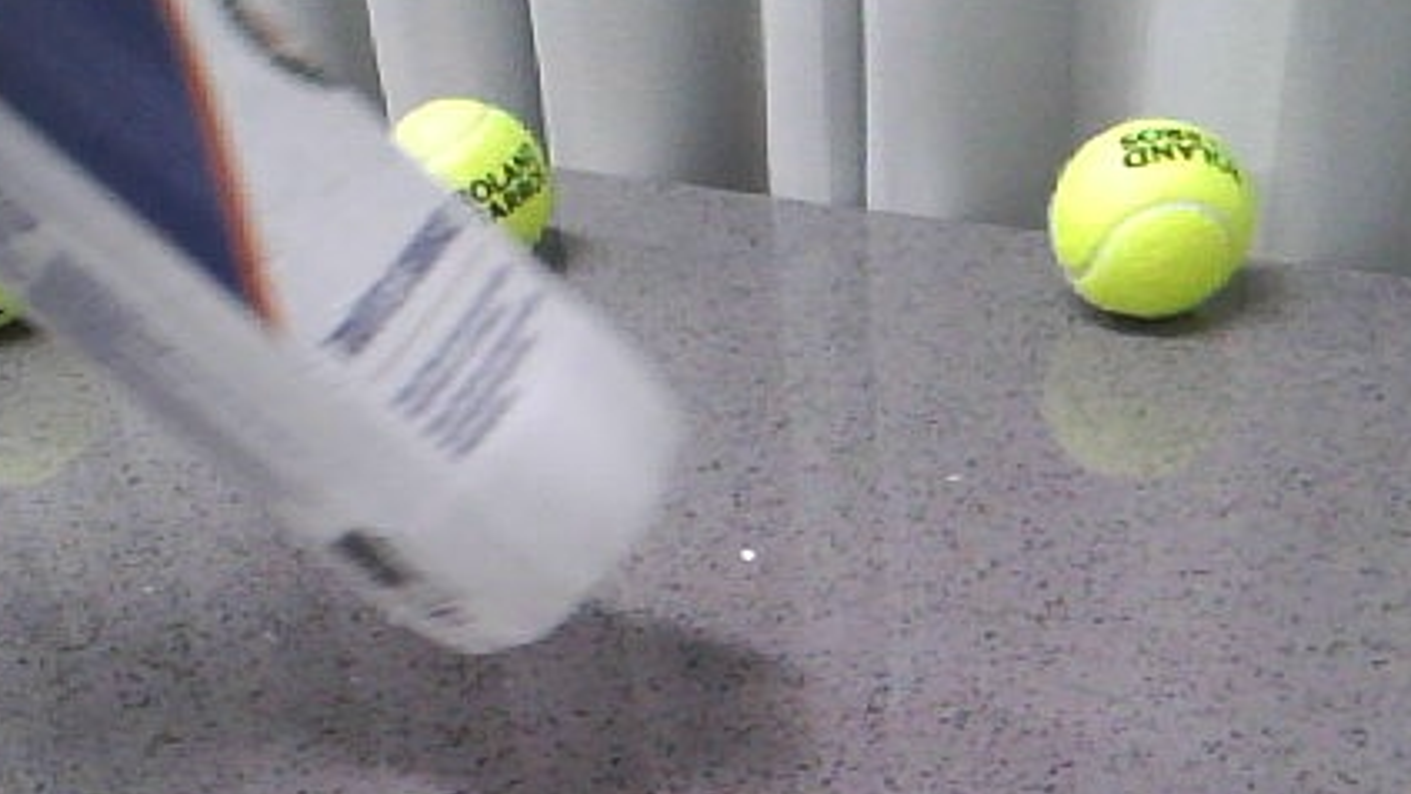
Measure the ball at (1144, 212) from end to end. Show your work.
Physical span ~ 6.8 cm
Opposite edges: (1081, 149), (1220, 288)
Span in the image = sqrt((1220 - 1081)**2 + (288 - 149)**2) = 197 px
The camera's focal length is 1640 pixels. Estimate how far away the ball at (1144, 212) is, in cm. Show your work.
Distance = focal length * physical span / span in the image = 1640 * 6.8 / 197 = 56.6 cm
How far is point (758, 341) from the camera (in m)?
0.594
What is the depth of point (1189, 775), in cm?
38.2
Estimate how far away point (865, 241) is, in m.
0.670
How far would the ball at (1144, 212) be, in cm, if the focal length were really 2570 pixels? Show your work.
Distance = focal length * physical span / span in the image = 2570 * 6.8 / 197 = 88.7 cm
